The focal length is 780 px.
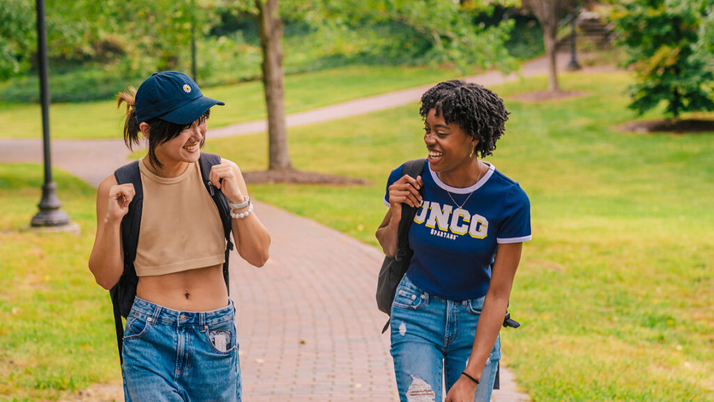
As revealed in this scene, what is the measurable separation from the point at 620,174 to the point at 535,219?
7.99 metres

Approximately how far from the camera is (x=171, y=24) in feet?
57.6

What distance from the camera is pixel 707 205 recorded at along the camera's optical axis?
15805 millimetres

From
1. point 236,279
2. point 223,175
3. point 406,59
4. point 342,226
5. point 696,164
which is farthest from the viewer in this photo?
point 406,59

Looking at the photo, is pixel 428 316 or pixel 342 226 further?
pixel 342 226

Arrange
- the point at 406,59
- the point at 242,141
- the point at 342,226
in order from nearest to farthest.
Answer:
the point at 342,226, the point at 242,141, the point at 406,59

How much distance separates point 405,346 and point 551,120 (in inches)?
1030

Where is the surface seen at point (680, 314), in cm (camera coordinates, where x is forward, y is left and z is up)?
(775, -320, -113)

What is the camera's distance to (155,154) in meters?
2.85

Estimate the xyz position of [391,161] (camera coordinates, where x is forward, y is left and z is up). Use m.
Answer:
(23.41, -1.03, 1.17)

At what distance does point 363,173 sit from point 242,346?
14742mm

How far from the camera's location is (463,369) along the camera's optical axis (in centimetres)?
308

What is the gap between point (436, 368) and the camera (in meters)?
3.01

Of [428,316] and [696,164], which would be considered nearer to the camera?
[428,316]

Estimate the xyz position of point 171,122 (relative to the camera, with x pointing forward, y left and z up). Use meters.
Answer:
(2.79, 0.66, 0.28)

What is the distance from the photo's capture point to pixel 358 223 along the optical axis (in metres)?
12.4

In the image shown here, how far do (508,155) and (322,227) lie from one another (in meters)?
12.7

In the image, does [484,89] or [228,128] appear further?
[228,128]

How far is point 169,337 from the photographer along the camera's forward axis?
111 inches

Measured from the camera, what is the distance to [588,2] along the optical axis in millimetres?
36969

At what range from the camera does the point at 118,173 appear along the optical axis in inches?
112

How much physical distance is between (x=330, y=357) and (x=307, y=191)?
10.7 meters

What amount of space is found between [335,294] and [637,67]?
19307 mm
